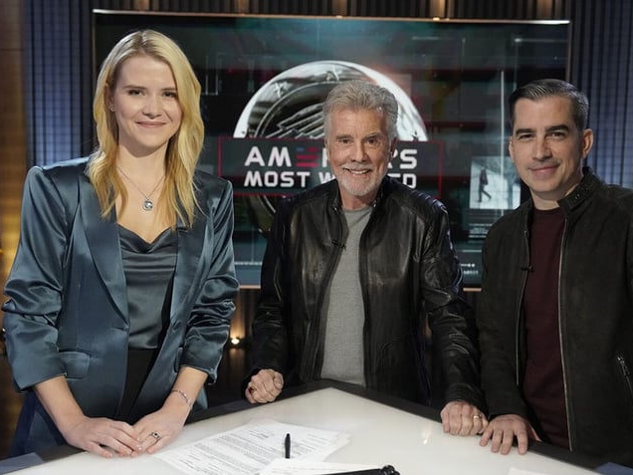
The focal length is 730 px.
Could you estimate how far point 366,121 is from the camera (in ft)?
6.70

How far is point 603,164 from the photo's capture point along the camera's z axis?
18.0ft

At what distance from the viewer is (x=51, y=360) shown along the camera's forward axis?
63.0 inches

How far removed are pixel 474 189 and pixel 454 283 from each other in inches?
143

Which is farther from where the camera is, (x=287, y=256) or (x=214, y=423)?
(x=287, y=256)

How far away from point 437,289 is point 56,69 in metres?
4.23

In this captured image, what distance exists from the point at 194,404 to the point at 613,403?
1022mm

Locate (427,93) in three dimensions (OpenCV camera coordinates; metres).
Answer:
(0.84, -1.09, 5.54)

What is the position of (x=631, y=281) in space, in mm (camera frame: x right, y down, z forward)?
(739, 103, 1709)

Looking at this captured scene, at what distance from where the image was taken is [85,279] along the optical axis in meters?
1.65

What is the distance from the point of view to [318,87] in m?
5.49

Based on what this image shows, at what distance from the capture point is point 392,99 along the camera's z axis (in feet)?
6.87

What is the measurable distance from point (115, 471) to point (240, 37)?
451cm

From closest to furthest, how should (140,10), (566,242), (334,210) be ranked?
(566,242)
(334,210)
(140,10)

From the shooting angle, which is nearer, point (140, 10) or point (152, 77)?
point (152, 77)

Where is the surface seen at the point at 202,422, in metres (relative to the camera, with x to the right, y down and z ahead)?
(-0.25, 0.41, 1.63)

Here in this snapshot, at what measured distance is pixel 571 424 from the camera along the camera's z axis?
1.77 metres

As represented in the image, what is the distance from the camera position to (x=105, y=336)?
5.46ft

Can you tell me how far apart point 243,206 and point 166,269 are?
12.7ft

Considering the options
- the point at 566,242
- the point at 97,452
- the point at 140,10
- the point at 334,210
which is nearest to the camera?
the point at 97,452

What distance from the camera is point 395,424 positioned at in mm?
1623

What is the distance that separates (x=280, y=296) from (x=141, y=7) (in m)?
3.95
